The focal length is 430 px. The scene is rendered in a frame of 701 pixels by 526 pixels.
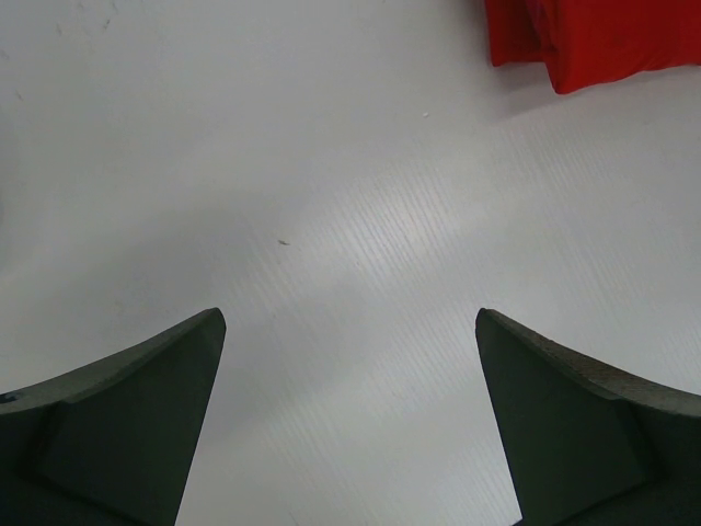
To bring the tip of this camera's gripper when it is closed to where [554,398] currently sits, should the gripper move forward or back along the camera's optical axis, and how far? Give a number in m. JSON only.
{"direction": "back", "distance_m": 0.057}

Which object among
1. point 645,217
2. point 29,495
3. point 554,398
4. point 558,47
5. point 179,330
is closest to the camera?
point 29,495

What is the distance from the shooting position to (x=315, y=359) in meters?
0.299

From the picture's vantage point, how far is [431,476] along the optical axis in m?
0.315

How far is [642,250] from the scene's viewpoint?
333 millimetres

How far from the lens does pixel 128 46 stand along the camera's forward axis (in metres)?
0.272

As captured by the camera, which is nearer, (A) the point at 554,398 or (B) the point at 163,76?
(A) the point at 554,398

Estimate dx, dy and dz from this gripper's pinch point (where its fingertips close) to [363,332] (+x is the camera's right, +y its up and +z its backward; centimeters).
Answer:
(0.8, -2.7, -15.3)

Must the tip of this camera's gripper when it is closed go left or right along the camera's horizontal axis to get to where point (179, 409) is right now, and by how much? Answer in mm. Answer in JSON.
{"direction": "left", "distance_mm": 44}

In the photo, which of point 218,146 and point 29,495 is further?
point 218,146

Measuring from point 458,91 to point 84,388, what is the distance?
297mm

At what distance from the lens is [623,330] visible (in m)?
0.334

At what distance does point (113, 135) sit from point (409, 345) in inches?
9.52

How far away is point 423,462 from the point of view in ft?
1.030

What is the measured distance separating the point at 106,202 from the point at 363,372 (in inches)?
8.03

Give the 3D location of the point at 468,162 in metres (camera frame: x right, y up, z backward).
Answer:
(0.083, 0.077, -0.309)

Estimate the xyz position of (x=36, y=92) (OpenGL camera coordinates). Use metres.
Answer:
(-0.198, 0.111, -0.265)

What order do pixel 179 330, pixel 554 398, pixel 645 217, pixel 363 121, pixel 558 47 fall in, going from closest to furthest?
pixel 554 398, pixel 179 330, pixel 558 47, pixel 363 121, pixel 645 217

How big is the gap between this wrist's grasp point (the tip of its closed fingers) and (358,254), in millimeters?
153

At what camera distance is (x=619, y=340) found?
33.4cm

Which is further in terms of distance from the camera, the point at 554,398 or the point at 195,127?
the point at 195,127

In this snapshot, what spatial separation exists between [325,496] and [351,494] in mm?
18

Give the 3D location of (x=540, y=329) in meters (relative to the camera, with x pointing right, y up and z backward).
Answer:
(0.141, -0.045, -0.323)

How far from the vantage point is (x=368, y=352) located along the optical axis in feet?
0.997

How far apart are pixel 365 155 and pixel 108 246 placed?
17.9cm

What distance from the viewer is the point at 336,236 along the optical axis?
0.297m
